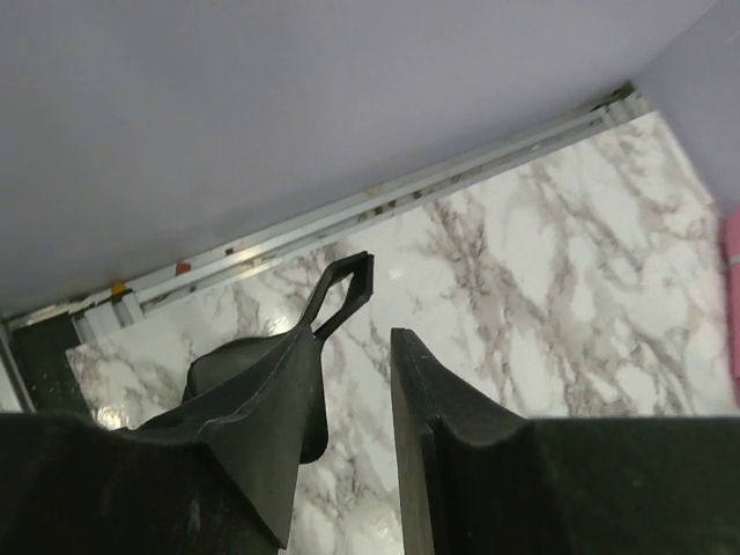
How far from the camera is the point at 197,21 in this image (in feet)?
0.598

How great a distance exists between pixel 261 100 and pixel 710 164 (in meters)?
0.576

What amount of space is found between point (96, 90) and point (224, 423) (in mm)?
185

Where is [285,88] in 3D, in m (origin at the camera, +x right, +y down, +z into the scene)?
(-0.049, -0.109, 0.251)

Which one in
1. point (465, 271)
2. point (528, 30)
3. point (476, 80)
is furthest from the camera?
point (465, 271)

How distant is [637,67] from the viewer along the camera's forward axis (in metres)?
0.558

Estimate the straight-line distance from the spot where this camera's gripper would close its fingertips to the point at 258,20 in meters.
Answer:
0.149

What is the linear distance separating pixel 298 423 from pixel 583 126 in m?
0.564

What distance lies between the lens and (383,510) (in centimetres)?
36.9

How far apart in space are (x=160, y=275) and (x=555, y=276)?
0.385m

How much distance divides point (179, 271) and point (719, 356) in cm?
57.6

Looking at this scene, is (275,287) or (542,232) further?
(542,232)

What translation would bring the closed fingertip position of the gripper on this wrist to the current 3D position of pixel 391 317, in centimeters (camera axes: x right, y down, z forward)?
(2.3, 1.2, 26.4)

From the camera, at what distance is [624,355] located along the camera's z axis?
469 millimetres

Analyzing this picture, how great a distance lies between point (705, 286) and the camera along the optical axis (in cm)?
52.3

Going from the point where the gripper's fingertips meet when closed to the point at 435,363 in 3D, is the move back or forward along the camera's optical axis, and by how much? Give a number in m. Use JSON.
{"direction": "back", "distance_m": 0.040}

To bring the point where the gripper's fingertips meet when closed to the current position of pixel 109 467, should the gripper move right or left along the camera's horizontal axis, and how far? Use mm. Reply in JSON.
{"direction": "left", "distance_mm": 17}

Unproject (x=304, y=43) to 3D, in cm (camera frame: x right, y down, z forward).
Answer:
(-3.4, -12.0, 22.5)

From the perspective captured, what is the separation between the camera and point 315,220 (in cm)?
43.5

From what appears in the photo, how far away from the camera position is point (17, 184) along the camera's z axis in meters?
0.220

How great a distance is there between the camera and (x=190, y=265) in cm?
40.6

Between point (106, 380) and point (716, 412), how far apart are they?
59.1 centimetres

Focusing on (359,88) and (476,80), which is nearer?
(359,88)

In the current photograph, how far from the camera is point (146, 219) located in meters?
0.313

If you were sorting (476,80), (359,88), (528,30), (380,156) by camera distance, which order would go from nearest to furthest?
1. (359,88)
2. (528,30)
3. (476,80)
4. (380,156)

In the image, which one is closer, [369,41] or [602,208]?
[369,41]

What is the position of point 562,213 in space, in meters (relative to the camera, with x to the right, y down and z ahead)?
(0.208, -0.077, 0.496)
